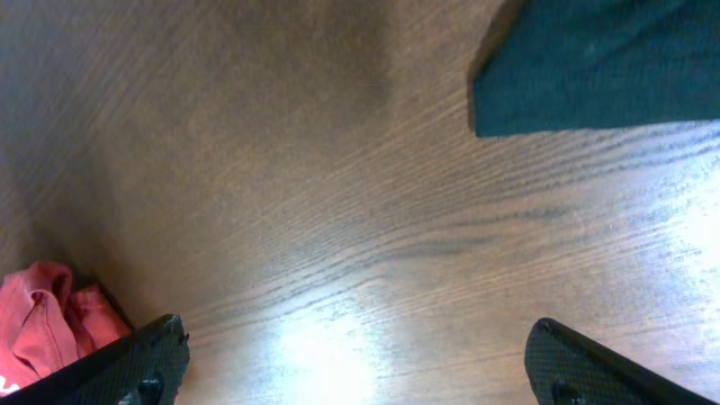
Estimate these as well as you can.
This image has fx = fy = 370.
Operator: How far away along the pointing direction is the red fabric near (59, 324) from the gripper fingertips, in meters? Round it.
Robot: 0.15 m.
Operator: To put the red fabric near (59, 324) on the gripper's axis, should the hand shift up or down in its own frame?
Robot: Down.
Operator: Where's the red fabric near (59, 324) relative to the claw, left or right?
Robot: Left.
